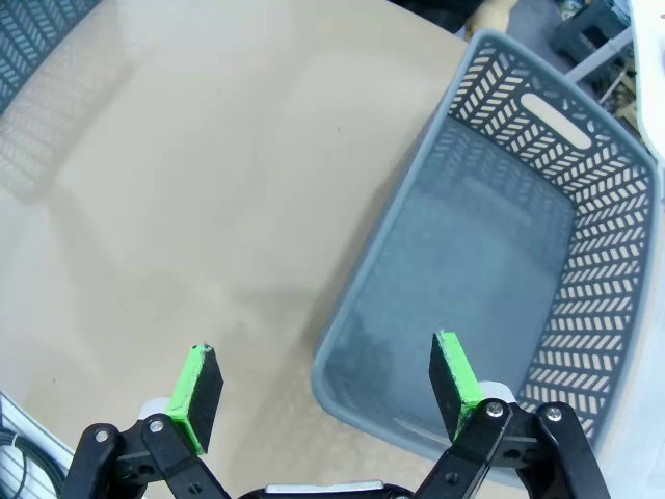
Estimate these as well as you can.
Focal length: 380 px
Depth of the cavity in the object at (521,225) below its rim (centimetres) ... 12.2 cm
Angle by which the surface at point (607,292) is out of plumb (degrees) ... 1 deg
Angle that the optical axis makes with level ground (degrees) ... 77 deg
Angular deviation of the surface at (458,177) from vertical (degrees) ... 90 deg
